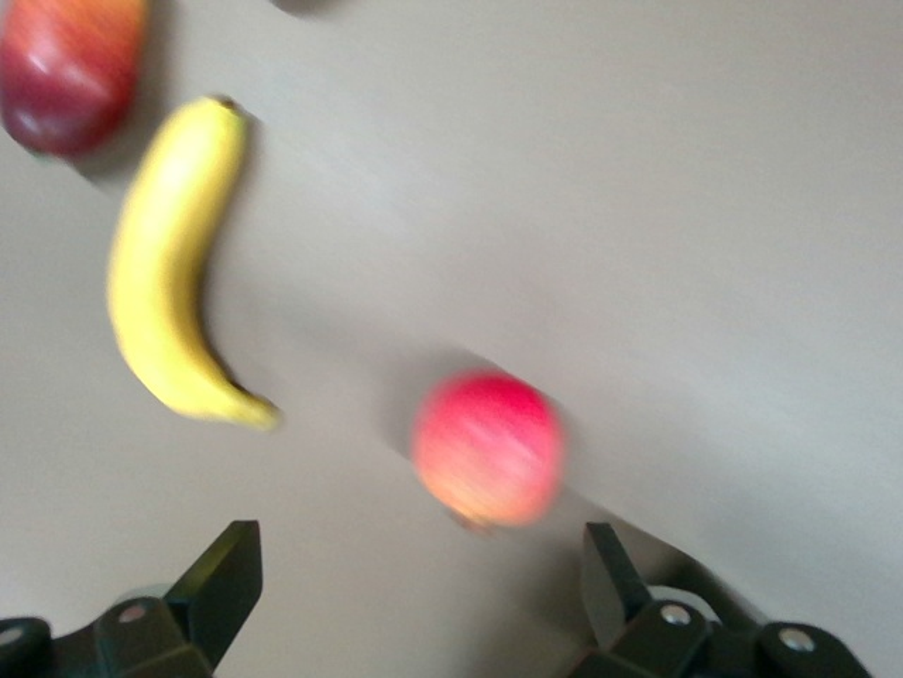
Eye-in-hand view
Input: Estimate the apple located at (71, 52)'s position minus the fingertip point, component-wise along the camera axes x right, y down, z forward, in millimetres.
Output: (-190, -214, 119)
Input: How far is the banana from the fingertips along the camera's axes (x right, y down, z forward)? Express x, y, z in millimetres as the signed offset from the fingertips to it.
Output: (-145, -144, 138)
Input: so where's the pomegranate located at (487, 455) relative to the camera? x, y, z please, in millimetres, axes x right, y down, z forward.
Output: (15, 53, 262)
